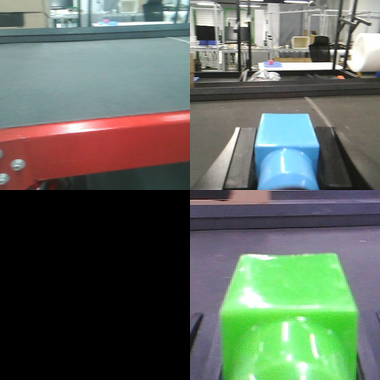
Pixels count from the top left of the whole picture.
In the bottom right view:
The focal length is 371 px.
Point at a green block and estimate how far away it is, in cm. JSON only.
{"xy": [288, 292], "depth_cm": 10.0}
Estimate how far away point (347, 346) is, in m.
0.094
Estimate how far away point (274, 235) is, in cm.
103.6
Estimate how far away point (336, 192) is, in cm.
130.8
